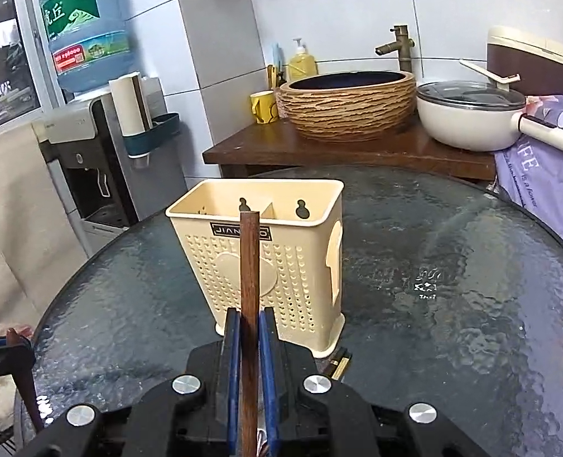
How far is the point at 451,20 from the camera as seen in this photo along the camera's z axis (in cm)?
84.5

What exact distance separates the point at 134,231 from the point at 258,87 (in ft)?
2.64

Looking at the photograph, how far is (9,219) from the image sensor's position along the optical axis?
0.86 m

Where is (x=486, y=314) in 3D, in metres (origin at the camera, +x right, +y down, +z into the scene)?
(0.226, 0.092, 0.318)

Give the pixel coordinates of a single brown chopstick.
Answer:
(249,371)

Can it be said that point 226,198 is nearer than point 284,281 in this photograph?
No

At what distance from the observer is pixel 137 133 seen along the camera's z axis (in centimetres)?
85.5

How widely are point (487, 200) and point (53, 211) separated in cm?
126.4

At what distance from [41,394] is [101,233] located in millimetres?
876

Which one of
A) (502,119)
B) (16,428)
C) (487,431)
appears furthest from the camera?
(502,119)

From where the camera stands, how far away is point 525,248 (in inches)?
15.41

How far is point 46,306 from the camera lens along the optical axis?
1013mm

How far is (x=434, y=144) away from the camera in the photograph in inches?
29.94

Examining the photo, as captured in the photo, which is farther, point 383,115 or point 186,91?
point 186,91

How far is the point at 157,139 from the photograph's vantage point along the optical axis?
90.3cm

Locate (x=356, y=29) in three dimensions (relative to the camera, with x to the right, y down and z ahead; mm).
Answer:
(270, -670, 1003)

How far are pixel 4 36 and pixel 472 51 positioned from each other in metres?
1.58

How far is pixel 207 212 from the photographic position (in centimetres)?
33.7
